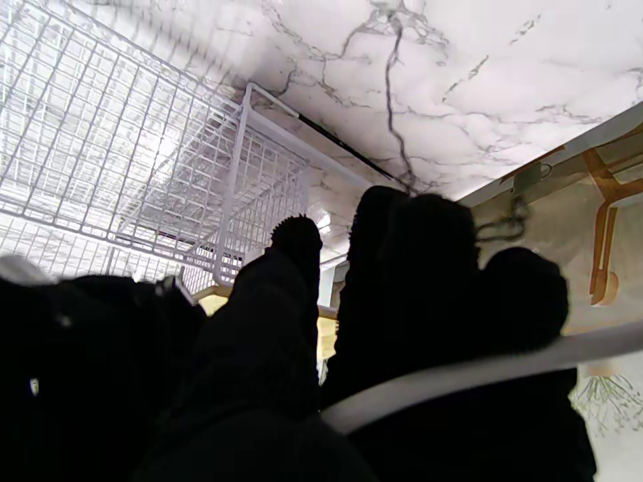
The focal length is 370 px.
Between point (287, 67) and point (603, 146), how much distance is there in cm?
51.8

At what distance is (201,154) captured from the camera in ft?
1.312

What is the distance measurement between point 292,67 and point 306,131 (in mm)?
68

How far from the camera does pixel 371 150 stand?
382mm

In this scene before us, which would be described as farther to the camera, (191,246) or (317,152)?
(191,246)

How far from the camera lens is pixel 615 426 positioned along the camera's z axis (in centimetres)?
36.6

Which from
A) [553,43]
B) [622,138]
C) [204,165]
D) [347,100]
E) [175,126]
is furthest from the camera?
[622,138]

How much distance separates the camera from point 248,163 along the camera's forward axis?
380 mm

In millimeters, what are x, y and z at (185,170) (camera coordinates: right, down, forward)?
(-151, -78, 429)

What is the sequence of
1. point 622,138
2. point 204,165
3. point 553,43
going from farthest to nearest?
1. point 622,138
2. point 204,165
3. point 553,43

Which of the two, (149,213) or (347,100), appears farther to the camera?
(149,213)

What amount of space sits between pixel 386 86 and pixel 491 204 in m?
0.465

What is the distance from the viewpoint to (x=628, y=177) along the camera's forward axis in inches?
18.67

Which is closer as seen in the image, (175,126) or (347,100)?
(347,100)

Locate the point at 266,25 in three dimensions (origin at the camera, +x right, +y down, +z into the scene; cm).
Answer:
(-3.7, -15.1, 26.6)

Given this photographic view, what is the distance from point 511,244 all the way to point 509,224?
42 mm

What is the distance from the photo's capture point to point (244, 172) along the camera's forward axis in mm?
398

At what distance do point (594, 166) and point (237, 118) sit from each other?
1.749 ft

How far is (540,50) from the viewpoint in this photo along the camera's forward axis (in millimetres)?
263

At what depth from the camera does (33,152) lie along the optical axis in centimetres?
41.7

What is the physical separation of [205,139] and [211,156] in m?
0.026

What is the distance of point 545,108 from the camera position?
31.0 cm

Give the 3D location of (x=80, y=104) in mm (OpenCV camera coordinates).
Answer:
(-213, -121, 348)
